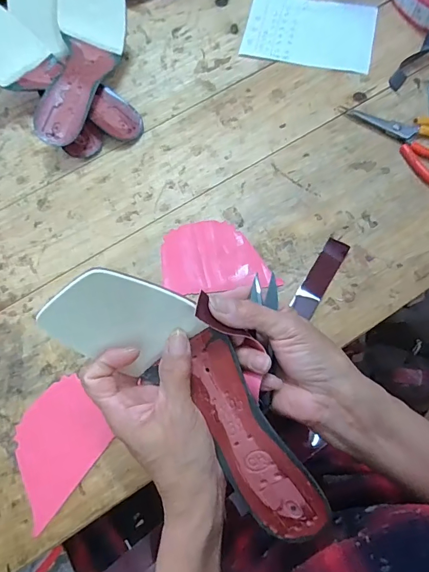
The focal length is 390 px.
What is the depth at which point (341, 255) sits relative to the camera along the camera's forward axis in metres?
0.438

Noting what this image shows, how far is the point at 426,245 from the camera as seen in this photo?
444mm

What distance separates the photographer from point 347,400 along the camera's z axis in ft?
0.884

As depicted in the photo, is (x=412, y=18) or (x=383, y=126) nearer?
(x=383, y=126)

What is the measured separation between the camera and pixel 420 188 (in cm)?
46.9

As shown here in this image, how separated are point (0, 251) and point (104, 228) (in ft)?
0.411

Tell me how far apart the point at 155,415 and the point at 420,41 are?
607 mm

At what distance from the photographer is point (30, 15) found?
19.83 inches

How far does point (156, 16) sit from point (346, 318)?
1.713 ft

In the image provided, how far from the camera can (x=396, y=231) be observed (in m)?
0.455

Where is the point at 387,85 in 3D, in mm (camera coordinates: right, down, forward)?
(234, -272, 525)

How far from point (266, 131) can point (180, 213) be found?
0.529 feet

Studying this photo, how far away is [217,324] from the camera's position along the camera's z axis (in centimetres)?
27.6

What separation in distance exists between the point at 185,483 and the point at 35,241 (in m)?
0.336

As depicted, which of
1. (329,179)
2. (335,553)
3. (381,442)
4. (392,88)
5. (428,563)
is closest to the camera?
(428,563)

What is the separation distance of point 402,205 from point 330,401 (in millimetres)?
297

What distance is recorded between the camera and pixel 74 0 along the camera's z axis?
20.03 inches

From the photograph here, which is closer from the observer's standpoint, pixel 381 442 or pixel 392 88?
pixel 381 442

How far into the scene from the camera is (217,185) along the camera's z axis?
48.1 centimetres

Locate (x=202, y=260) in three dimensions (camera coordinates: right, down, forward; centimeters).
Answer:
(-1.3, -2.9, 44.5)

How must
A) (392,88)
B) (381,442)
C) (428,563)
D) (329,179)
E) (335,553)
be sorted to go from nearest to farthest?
1. (428,563)
2. (335,553)
3. (381,442)
4. (329,179)
5. (392,88)

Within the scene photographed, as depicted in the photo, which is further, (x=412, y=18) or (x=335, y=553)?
(x=412, y=18)

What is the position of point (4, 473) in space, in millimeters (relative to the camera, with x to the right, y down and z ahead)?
(-205, 183, 379)
